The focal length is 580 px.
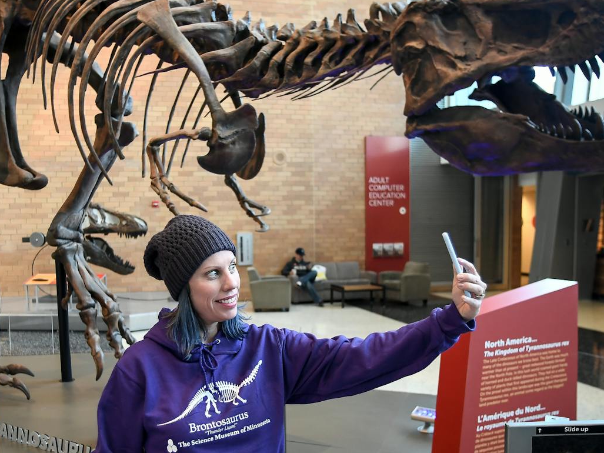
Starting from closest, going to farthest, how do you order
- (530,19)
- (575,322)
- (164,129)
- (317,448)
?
(530,19) < (575,322) < (317,448) < (164,129)

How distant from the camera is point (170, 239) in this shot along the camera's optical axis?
1.48m

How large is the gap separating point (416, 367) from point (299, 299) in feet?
30.5

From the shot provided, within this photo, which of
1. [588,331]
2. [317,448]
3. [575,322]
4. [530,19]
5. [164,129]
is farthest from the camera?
[164,129]

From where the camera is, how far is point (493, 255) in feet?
42.6

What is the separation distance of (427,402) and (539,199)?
7.68 metres

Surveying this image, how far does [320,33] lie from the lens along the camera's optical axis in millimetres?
3130

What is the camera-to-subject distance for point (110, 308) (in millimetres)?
3658

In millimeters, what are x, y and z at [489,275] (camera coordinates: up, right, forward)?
(-1069, 4126, 13027)

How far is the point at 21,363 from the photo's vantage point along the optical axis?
5130 mm

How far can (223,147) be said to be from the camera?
293 cm

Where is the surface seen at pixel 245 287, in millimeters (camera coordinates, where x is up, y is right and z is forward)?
(-1163, -1072, 11018)

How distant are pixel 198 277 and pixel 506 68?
1.67 meters

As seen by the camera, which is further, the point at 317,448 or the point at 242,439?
the point at 317,448

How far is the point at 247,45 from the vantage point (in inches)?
127

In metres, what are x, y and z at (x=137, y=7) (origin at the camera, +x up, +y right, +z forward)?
(1.23, -0.93, 3.25)

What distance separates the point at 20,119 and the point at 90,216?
3.36 m

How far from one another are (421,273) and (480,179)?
3.09m

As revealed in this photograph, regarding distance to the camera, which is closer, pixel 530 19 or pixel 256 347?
pixel 256 347

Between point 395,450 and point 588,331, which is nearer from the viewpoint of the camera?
point 395,450

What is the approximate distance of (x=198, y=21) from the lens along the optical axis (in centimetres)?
333

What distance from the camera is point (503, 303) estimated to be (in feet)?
9.47

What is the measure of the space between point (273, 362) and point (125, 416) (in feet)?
1.27
